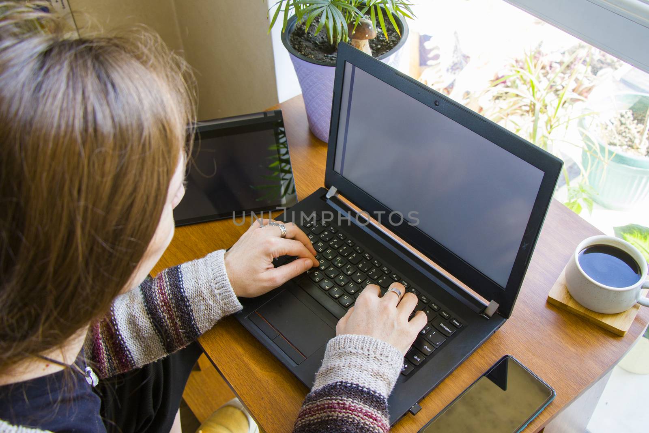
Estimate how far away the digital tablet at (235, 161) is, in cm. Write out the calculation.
Endpoints: (174, 212), (296, 192)
Actual size ≈ 20.3 cm
Size in pixels = √((296 − 174)² + (212 − 192)²) = 124 px
Focal length ≈ 520 px
Distance = focal length × actual size ÷ size in pixels = 520 × 20.3 ÷ 124 = 85.1 cm
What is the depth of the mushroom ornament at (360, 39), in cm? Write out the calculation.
Endpoints: (368, 19), (368, 55)
Actual size ≈ 5.9 cm
Size in pixels = 55 − 19 = 36 px
Distance = focal length × actual size ÷ size in pixels = 520 × 5.9 ÷ 36 = 85.2 cm
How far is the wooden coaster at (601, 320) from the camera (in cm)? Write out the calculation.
Endpoints: (553, 283), (633, 322)
Actual size ≈ 12.1 cm
Size in pixels = √((633 − 553)² + (322 − 283)²) = 89 px
Distance = focal length × actual size ÷ size in pixels = 520 × 12.1 ÷ 89 = 70.7 cm
